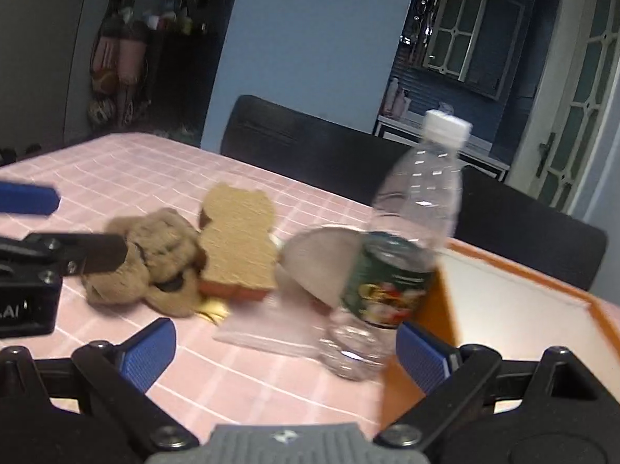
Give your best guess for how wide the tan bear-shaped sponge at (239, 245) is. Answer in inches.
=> 2.8in
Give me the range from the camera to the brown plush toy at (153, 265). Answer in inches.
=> 13.0in
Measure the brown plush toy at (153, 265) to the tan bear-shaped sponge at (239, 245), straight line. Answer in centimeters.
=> 8.1cm
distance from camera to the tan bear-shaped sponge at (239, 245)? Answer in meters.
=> 0.358m
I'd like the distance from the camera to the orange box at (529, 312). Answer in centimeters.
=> 34.8cm
